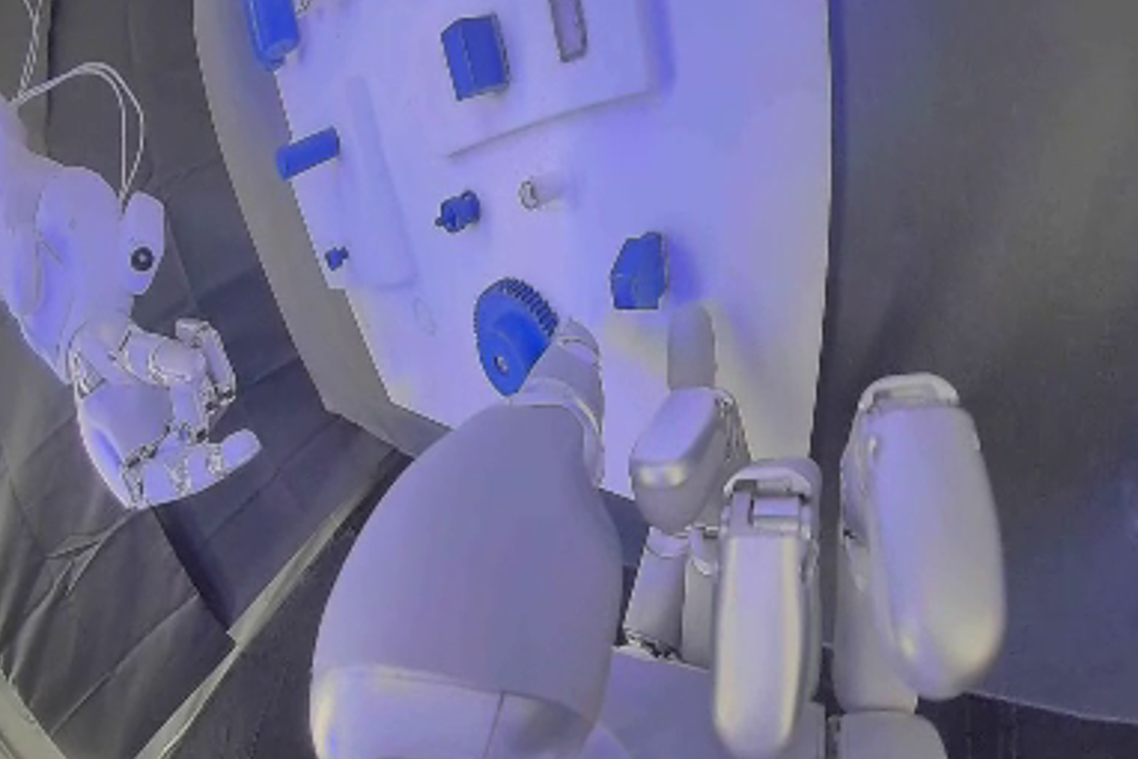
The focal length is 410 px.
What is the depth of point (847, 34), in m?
0.08
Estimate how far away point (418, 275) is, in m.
0.24
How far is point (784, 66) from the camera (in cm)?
8.8
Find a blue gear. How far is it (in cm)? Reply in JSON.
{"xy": [510, 331], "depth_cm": 19.1}
